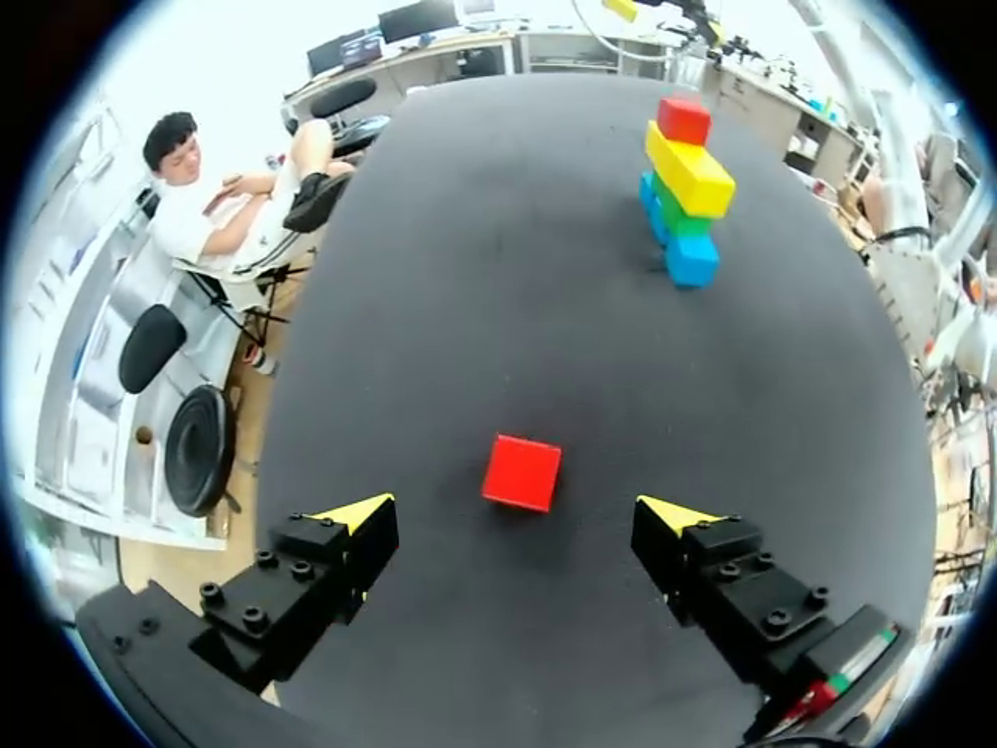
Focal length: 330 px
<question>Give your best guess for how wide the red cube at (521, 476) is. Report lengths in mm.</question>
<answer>It's about 31 millimeters across.</answer>
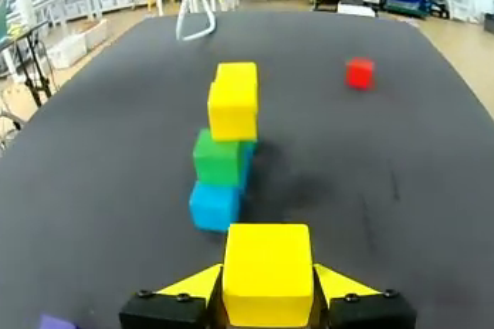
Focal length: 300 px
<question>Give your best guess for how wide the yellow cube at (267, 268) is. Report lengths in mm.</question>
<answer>It's about 29 millimeters across.</answer>
